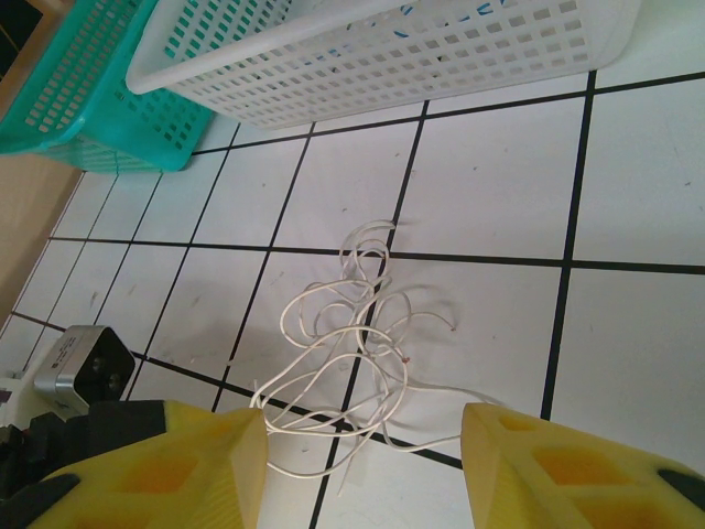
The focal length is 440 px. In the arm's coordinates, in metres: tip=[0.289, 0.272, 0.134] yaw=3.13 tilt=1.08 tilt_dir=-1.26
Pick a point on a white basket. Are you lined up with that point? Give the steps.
White basket: at (306, 61)
Where the gripper would land if lowered vertically: (511, 473)
Offset right in the image ≈ -0.052 m
Offset up in the image ≈ 0.211 m
Image right, in the arm's axes = (cos(yaw), sin(yaw)) = (cos(3.13), sin(3.13)) = (-1.000, 0.012)
Image up, in the arm's axes = (-sin(yaw), cos(yaw)) = (-0.012, -1.000)
Move = offset right × image right + offset up × image up = -0.052 × (-1.000, 0.012) + 0.211 × (-0.012, -1.000) = (0.049, -0.212) m
Target = tip + move = (0.289, 0.272) + (0.049, -0.212) = (0.338, 0.060) m
Distance to move = √(0.049² + (-0.212)²) = 0.218 m
Lined up (within 0.02 m)? 0.218 ≥ 0.02, so no
